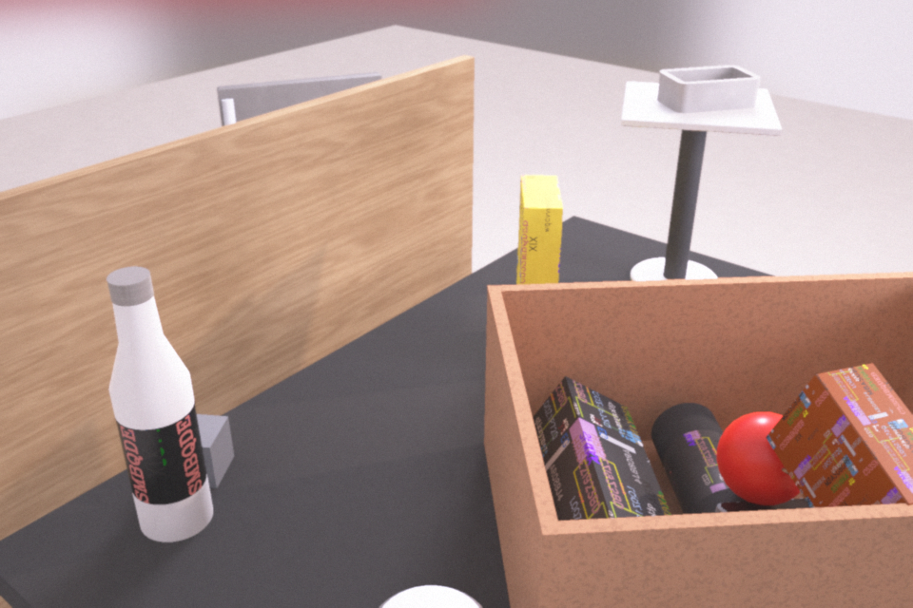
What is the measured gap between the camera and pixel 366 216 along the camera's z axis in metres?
1.26

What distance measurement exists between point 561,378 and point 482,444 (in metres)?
0.10

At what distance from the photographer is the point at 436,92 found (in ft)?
4.25

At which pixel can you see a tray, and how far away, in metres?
[708,91], 0.979 metres

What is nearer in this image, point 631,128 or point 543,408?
point 543,408

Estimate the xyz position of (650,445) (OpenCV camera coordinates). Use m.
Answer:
(0.183, 0.133, 0.835)

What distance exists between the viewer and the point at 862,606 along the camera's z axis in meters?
0.55

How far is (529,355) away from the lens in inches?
30.86

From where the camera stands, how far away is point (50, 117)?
15.685ft

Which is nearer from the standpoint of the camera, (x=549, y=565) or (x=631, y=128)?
(x=549, y=565)

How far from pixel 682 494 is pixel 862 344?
23.5 cm

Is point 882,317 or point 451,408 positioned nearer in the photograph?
point 882,317

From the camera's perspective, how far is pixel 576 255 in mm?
1199

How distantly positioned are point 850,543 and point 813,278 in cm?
31.1

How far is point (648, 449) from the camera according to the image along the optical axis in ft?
2.72

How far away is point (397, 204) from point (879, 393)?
84.1 centimetres

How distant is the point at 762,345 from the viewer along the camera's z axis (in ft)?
2.61

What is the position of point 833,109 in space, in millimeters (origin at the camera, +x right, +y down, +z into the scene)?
(2101, -1083, 4925)

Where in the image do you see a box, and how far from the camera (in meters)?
[847,441], 0.557 meters
